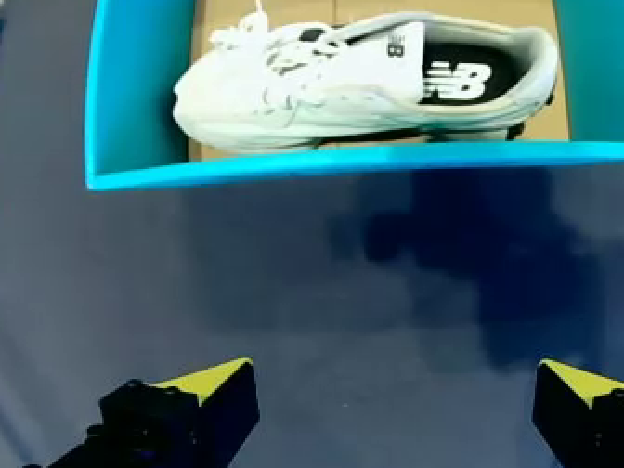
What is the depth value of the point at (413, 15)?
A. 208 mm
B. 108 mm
A
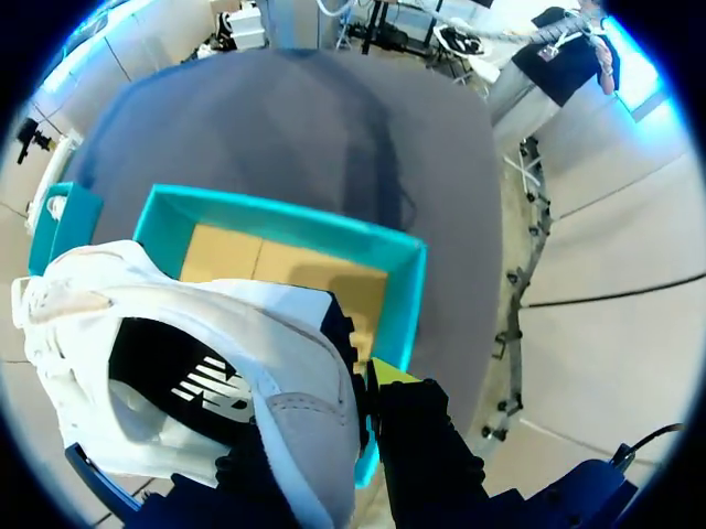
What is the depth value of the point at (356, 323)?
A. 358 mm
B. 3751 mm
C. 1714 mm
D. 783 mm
A
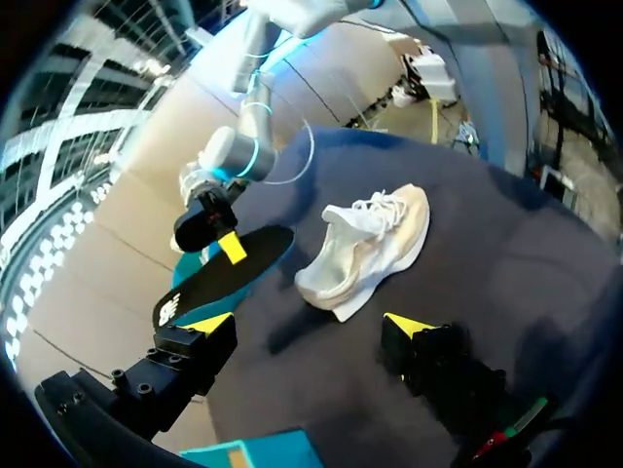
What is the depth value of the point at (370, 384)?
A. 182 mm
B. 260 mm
B
